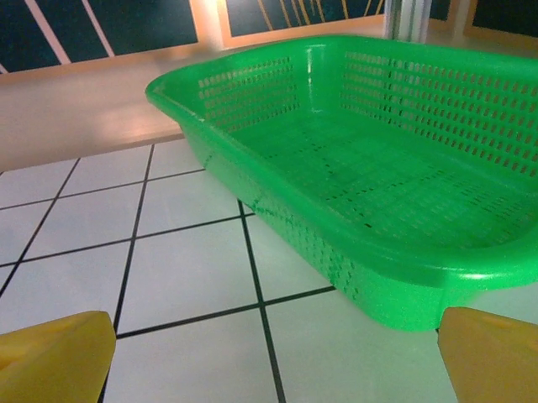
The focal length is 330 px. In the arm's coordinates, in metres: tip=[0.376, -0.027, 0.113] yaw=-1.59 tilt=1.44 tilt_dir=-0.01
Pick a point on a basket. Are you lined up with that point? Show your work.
Basket: at (385, 154)
Where the gripper would land, going straight down: below the image
Offset right in the image ≈ 0.110 m
Offset up in the image ≈ 0.260 m
Image right, in the arm's axes = (cos(yaw), sin(yaw)) = (cos(-1.59), sin(-1.59)) = (-0.019, -1.000)
Image up, in the arm's axes = (-sin(yaw), cos(yaw)) = (1.000, -0.019)
Move = offset right · image right + offset up · image up = 0.110 · (-0.019, -1.000) + 0.260 · (1.000, -0.019) = (0.258, -0.115) m
New position = tip + move = (0.376, -0.027) + (0.258, -0.115) = (0.634, -0.142) m
Length of the move = √(0.258² + (-0.115)²) = 0.282 m
Lined up (within 0.02 m)? 0.282 ≥ 0.02, so no
